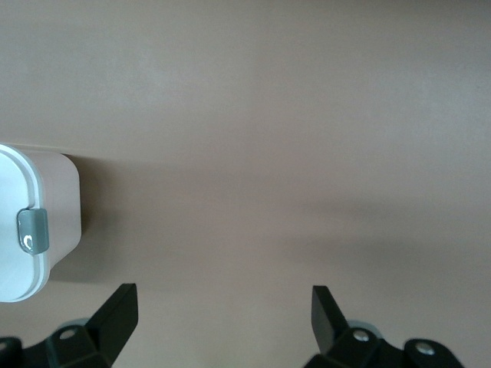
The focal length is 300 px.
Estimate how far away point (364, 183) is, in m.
0.54
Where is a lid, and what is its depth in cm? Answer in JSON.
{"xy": [24, 241], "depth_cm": 39.7}
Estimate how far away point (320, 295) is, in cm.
14.2
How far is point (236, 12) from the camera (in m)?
0.50
